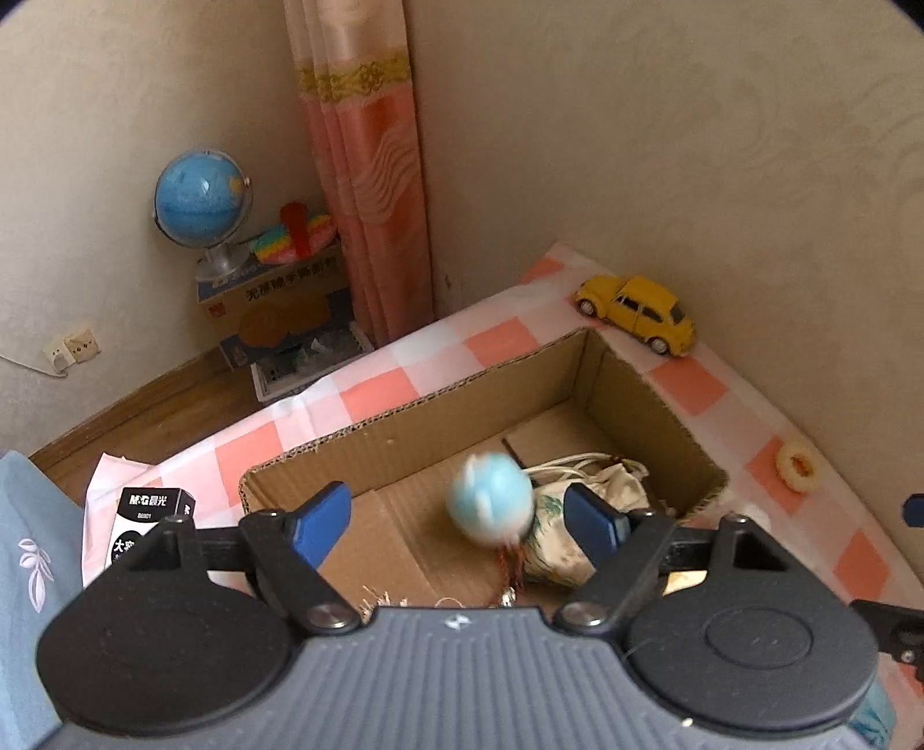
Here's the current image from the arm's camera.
The range from the camera to the globe is 0.654 m.
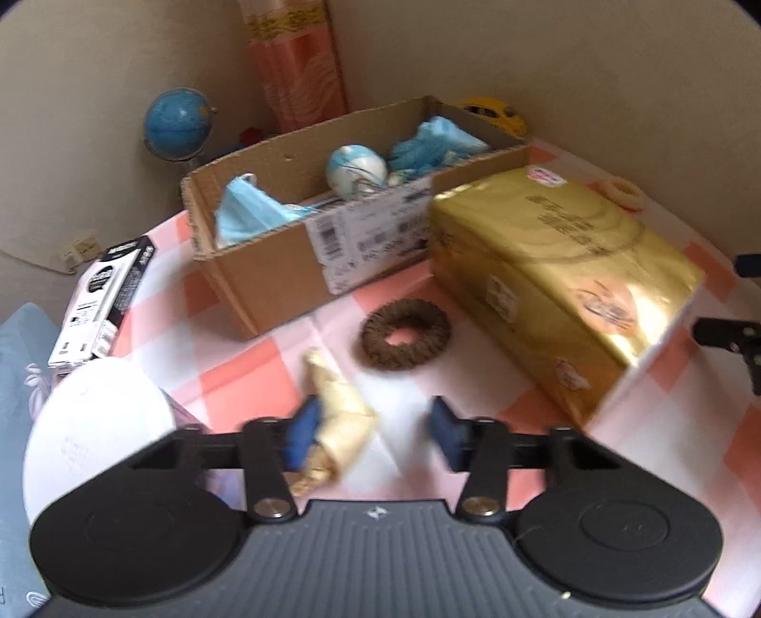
The range from the camera to the blue-white ball is 0.249 m.
